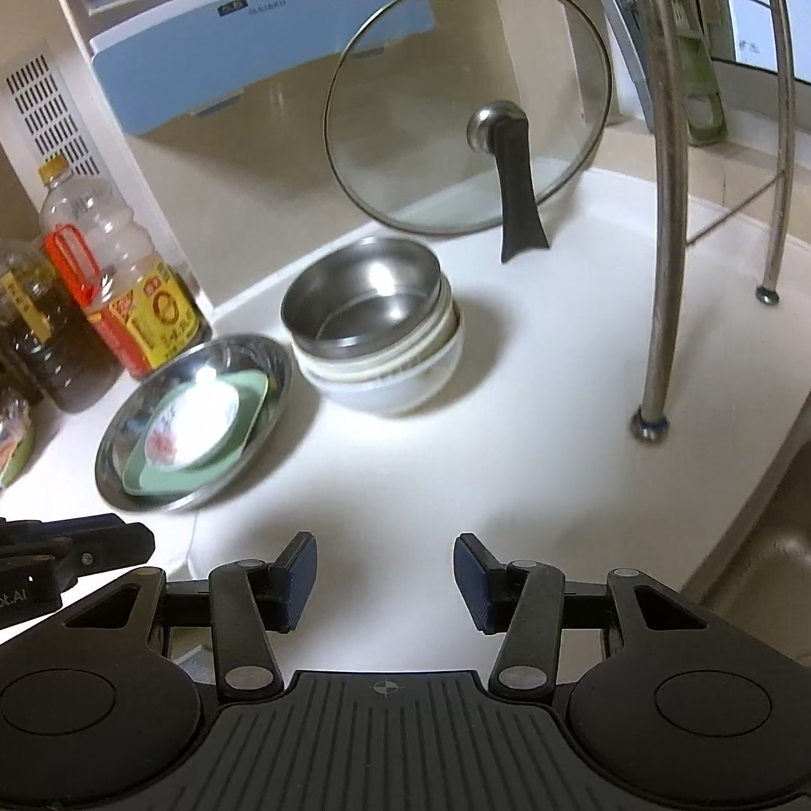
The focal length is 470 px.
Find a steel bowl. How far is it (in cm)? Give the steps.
Position in the image: (370, 291)
Edges: (291, 333), (438, 260)
Apparent size = sqrt((438 - 291)**2 + (333 - 260)**2) = 164 px
Actual size ~ 11.1 cm
Distance = focal length * actual size / apparent size = 470 * 11.1 / 164 = 31.8 cm
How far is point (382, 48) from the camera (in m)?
0.329
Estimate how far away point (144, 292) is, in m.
0.444
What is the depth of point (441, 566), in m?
0.275
